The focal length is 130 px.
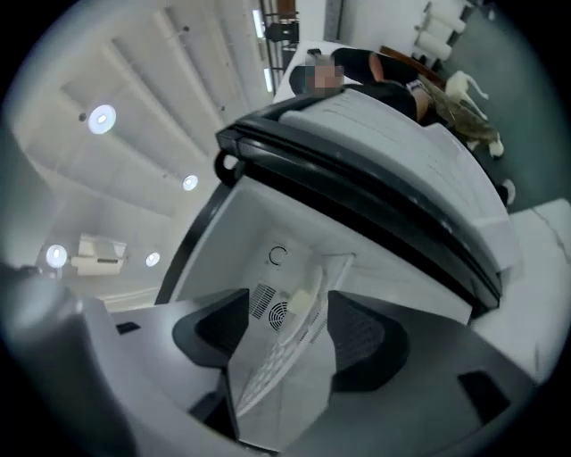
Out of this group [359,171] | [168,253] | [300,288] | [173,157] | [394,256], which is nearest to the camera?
[359,171]

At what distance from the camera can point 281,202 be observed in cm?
14.0

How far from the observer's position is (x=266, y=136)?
0.098 m

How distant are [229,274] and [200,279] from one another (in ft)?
0.292

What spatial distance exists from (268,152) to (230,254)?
0.544 feet

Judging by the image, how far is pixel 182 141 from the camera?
10.978ft

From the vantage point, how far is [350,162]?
0.087 metres

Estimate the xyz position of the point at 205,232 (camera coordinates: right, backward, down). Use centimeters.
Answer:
(-8.8, -13.5, 0.7)

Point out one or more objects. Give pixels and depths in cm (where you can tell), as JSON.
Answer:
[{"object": "round fan vent", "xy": [278, 313], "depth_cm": 29.0}, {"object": "wire shelf", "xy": [268, 367]}, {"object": "small pale block", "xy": [301, 306]}]

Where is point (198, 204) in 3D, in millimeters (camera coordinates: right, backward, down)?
(-3270, -4476, -804)

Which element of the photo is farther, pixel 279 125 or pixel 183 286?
pixel 183 286

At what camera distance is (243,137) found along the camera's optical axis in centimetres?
10.4

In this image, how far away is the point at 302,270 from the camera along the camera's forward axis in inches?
12.47

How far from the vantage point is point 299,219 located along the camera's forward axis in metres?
0.153

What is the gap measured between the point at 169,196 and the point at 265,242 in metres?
5.530

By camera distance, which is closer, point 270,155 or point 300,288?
point 270,155

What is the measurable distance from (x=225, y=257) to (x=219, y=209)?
0.280 feet

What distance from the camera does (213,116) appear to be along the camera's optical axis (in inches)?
145.77
